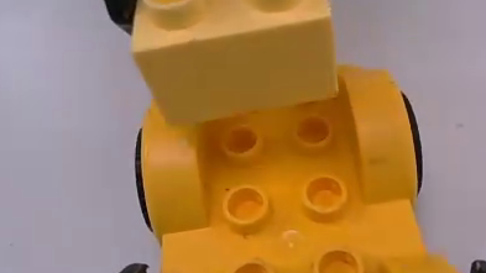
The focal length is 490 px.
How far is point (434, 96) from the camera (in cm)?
14.6
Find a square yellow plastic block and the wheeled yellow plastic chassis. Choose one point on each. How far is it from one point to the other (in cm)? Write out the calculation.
Square yellow plastic block: pixel (243, 64), depth ≈ 8.2 cm
Wheeled yellow plastic chassis: pixel (288, 225), depth ≈ 9.5 cm
Difference across the image ≈ 3.1 cm
Depth difference = 9.5 - 8.2 = 1.3 cm
Straight-line distance = √(difference across the image² + depth difference²) = √(3.1² + 1.3²) = 3.4 cm
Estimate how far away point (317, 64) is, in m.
0.084
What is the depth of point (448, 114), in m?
0.142
